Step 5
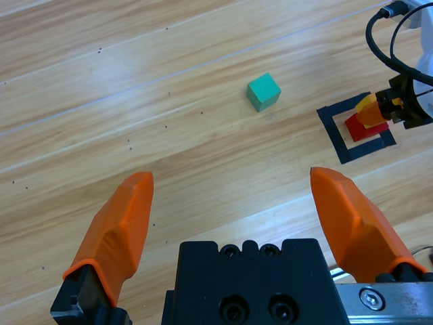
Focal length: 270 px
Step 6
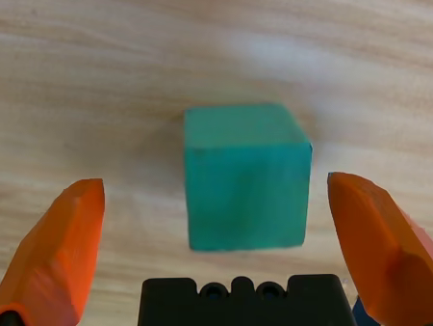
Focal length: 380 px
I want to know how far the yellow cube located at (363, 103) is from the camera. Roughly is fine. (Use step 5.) around 15 inches
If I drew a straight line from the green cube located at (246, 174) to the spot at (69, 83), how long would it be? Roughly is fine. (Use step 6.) around 3 inches
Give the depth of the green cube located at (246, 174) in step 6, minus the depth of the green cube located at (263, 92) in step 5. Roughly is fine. -12 inches
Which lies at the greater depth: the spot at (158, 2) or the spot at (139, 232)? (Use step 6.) the spot at (139, 232)
